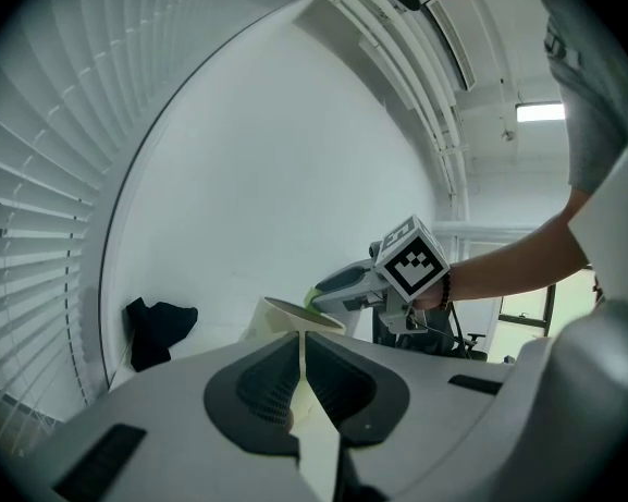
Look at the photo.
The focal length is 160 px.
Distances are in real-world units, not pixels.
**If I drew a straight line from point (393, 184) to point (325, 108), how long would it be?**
0.895 m

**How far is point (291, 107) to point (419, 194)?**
1.878 m

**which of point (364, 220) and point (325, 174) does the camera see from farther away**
point (364, 220)

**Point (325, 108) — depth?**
0.822 m

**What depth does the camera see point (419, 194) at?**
1.850 m

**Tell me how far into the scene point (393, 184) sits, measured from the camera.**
1.375 m

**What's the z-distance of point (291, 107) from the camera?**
0.673 m

